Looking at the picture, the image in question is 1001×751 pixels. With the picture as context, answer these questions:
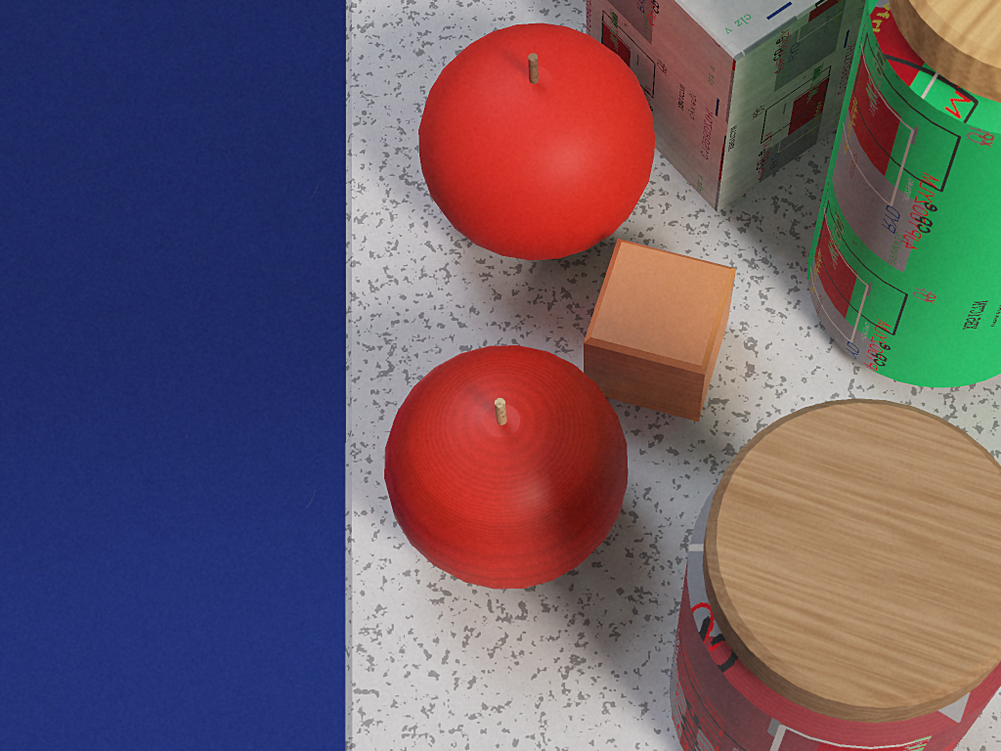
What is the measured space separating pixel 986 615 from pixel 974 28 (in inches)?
4.67

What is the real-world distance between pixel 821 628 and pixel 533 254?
0.17m

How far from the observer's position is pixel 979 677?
0.35m

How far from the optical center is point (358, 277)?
1.720ft

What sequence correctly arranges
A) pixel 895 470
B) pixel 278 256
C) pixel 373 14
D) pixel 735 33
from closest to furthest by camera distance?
pixel 895 470, pixel 735 33, pixel 373 14, pixel 278 256

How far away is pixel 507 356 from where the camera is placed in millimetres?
454

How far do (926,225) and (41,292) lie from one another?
1.04 metres

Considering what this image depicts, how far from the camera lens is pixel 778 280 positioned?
0.52m

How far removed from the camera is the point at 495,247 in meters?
0.50

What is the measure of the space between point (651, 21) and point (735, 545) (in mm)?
180

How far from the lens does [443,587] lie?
483 millimetres

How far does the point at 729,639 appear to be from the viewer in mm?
365

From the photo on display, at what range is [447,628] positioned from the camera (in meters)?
0.48

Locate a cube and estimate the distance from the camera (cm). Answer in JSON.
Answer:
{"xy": [658, 329], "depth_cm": 47.7}

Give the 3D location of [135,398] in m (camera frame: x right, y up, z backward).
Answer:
(-0.264, -0.017, -1.325)

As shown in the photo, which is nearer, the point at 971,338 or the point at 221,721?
the point at 971,338

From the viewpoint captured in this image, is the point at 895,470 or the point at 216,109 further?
the point at 216,109

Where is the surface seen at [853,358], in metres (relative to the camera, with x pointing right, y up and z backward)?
(0.096, 0.005, -0.500)
